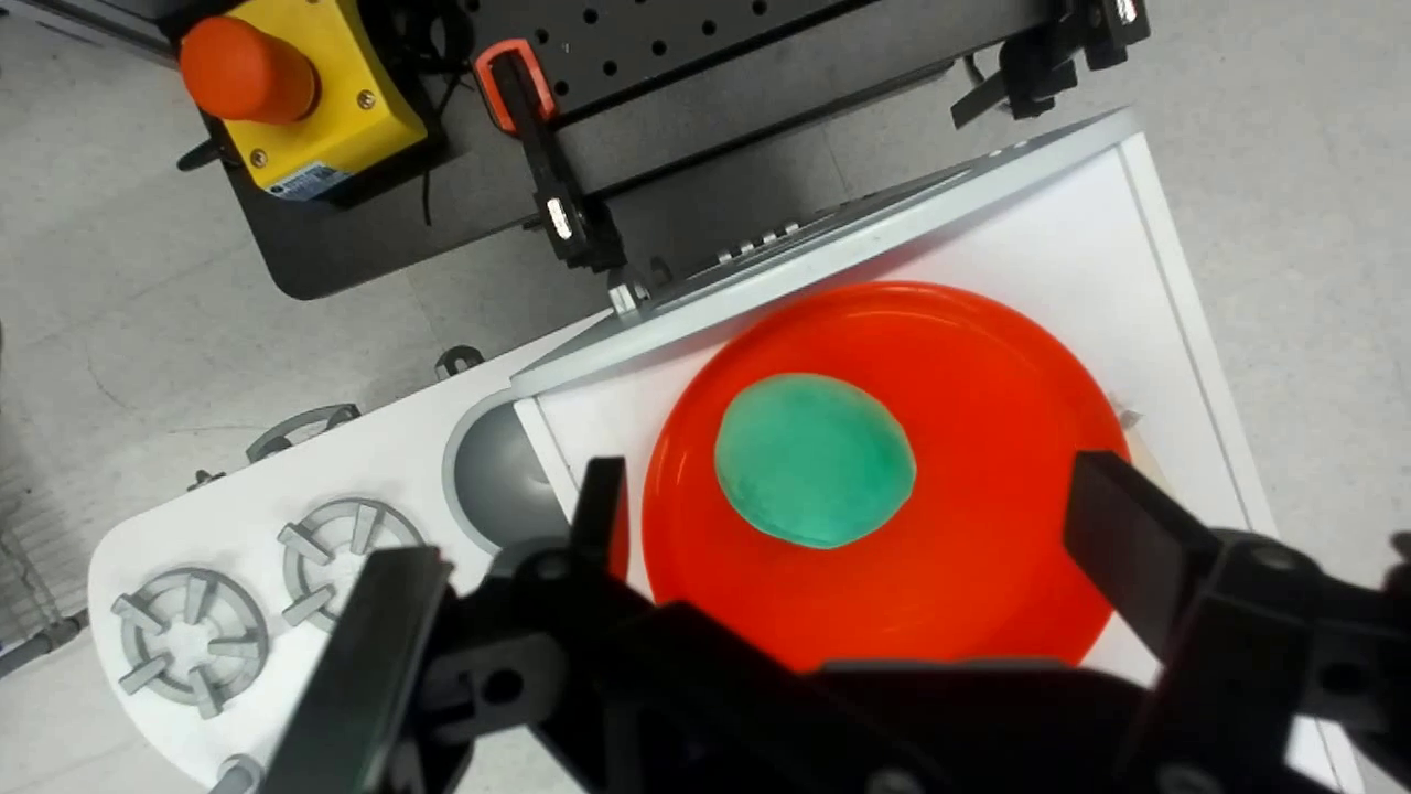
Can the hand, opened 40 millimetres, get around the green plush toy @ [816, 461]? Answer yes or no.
no

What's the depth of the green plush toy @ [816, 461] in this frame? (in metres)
about 0.260 metres

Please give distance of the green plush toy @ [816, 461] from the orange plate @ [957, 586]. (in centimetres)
about 10.4 centimetres

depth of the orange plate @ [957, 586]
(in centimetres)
about 32.1 centimetres

